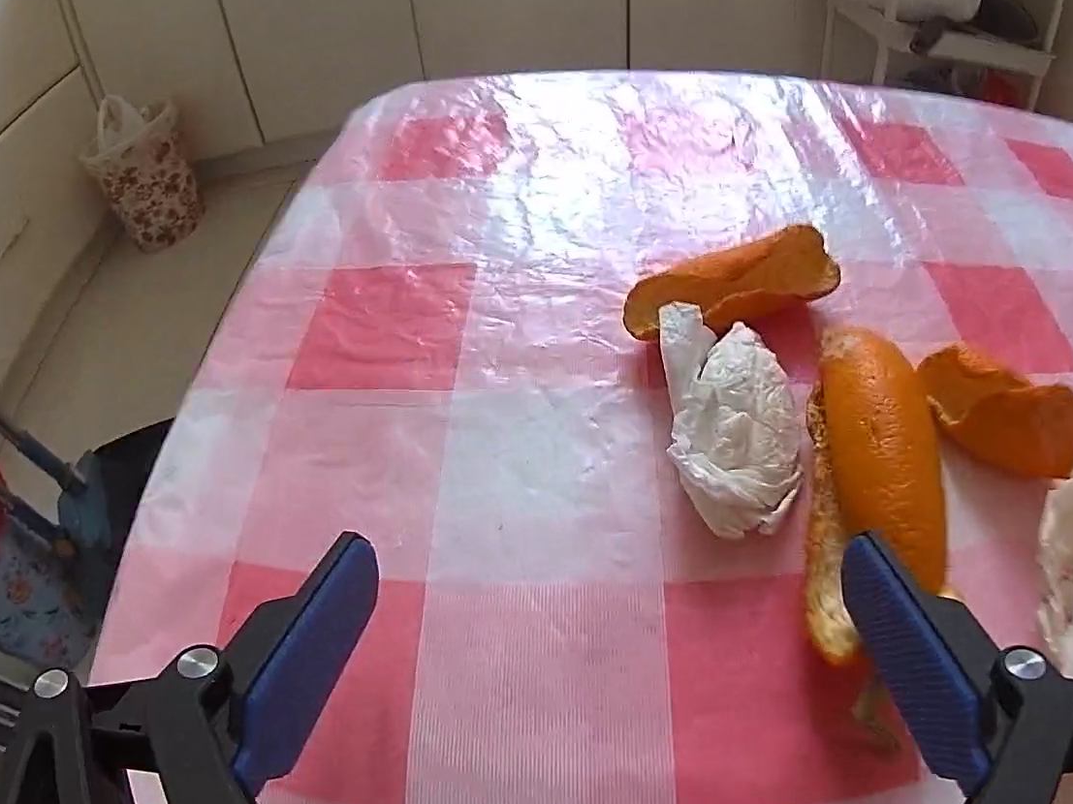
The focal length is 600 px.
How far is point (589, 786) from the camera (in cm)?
9.9
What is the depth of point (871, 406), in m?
0.13
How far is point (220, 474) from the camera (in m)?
0.14
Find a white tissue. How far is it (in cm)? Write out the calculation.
Pixel: (737, 431)
Opposite edges: (673, 422), (797, 414)
Size in pixels = √((797 - 673)² + (422 - 414)²) = 124 px
Actual size ≈ 2.9 cm
Distance = focal length · actual size / size in pixels = 600 · 2.9 / 124 = 14.0 cm
